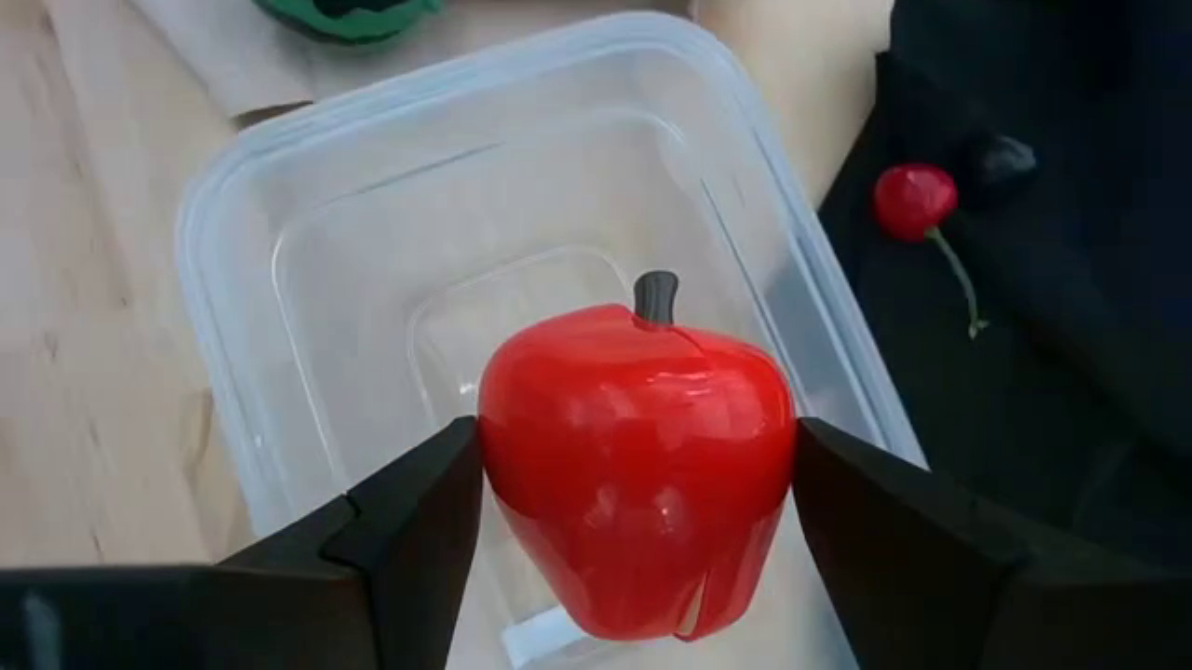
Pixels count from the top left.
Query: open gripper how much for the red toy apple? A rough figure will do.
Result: 0.05 m
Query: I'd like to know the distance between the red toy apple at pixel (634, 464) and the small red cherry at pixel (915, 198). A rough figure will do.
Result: 0.16 m
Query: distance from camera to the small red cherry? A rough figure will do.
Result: 0.20 m
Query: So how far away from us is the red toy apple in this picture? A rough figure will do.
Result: 0.09 m
